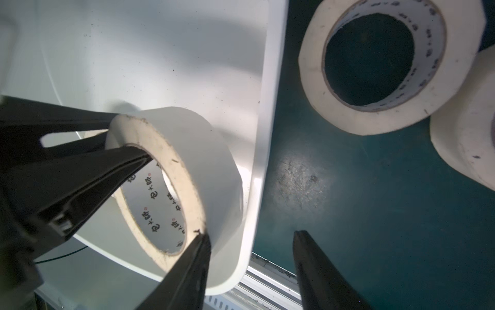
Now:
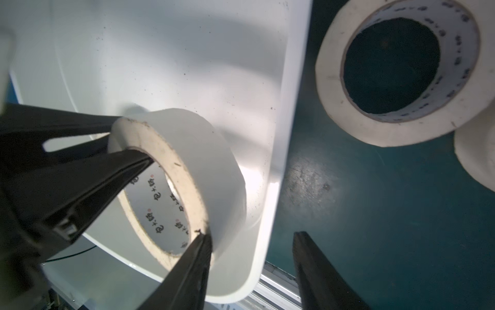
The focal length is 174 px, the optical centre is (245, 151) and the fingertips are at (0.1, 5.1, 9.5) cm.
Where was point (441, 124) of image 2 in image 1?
[415, 112]
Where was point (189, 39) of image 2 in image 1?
[178, 36]
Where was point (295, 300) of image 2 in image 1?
[288, 293]
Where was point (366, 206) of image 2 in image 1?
[351, 195]
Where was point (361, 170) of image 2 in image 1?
[345, 160]
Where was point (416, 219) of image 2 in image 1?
[397, 206]
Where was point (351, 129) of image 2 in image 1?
[334, 119]
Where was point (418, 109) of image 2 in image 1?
[395, 99]
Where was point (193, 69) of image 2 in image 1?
[183, 67]
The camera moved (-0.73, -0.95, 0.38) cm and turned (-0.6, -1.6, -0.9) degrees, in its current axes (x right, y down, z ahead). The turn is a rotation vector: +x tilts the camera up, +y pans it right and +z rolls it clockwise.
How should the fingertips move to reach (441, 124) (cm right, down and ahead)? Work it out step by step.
Match in image 1: (415, 112)
Lens distortion: small
With the camera's turn undone = (415, 112) rotated by (0.6, 1.6, 0.9) degrees = (426, 112)
Disparity in x = 426 - 441 = -15 px
Pixels from centre = 426 - 245 = 181 px
Depth = (focal length · move right - pixels from centre · move ahead) / disparity = (174 · (-0.73) - 181 · 0.38) / (-15) = (-127.02 - 68.78) / (-15) = -195.8 / (-15) = 13.1 cm
Right of the camera = (x - centre x) · depth / focal length = (441 - 245) · 13.1 / 174 = 14.8 cm
Down from the camera = (y - centre y) · depth / focal length = (124 - 151) · 13.1 / 174 = -2.0 cm
From the fingertips = (right, down, depth) - fingertips = (14.8, -2.0, 13.1) - (0.1, 5.1, 9.5) = (14.7, -7.1, 3.6) cm
Is that point where the fingertips would close? no
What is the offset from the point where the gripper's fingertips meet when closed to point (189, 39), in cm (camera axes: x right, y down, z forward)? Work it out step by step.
Match in image 1: (178, 36)
Lens distortion: small
With the camera's turn undone = (178, 36) rotated by (0.6, 1.6, 0.9) degrees = (185, 34)
Disparity in y = 34 - 39 = -5 px, too small to triangulate
Depth ≈ 21.1 cm
Right of the camera ≈ -6.9 cm
Down from the camera ≈ -12.7 cm
From the fingertips = (right, down, depth) - fingertips = (-6.9, -12.7, 21.1) - (0.1, 5.1, 9.5) = (-7.0, -17.8, 11.6) cm
Is that point where the fingertips would close? no
